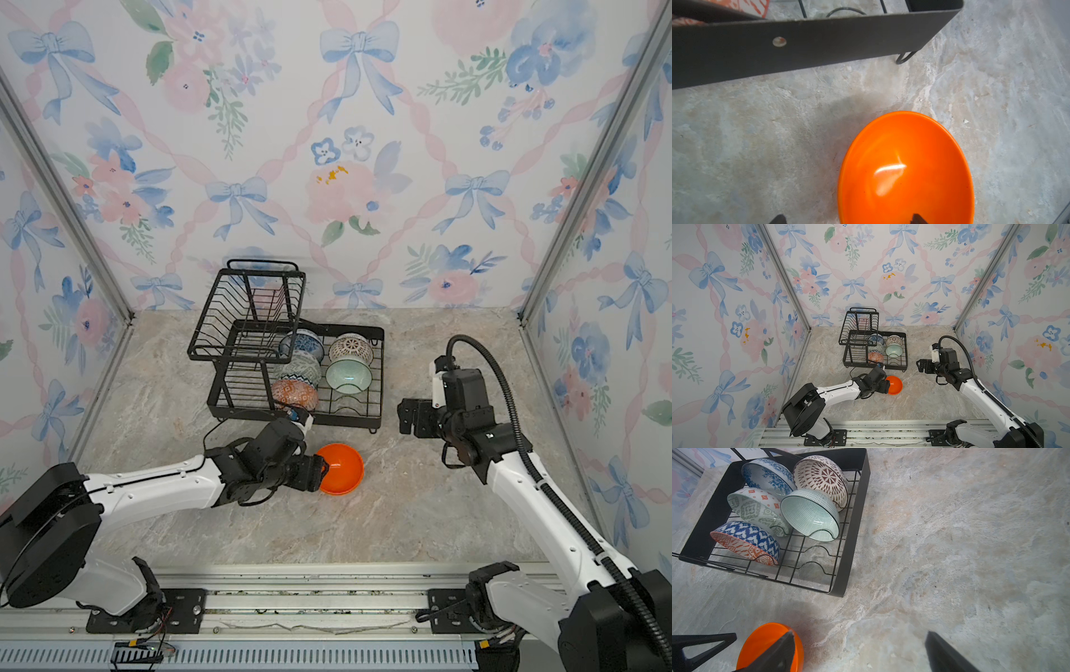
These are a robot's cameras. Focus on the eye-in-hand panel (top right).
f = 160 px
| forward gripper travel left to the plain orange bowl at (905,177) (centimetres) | 5.3 |
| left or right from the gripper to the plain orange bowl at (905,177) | right |
